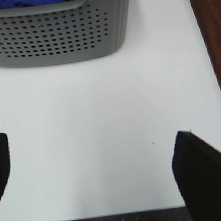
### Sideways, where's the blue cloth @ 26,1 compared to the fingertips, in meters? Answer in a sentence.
I need to move sideways to line up with the blue cloth @ 26,1, and the move is 0.072 m left.

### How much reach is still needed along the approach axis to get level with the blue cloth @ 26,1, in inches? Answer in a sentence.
The remaining forward travel before the fingers are even with the blue cloth @ 26,1 is 8.6 in.

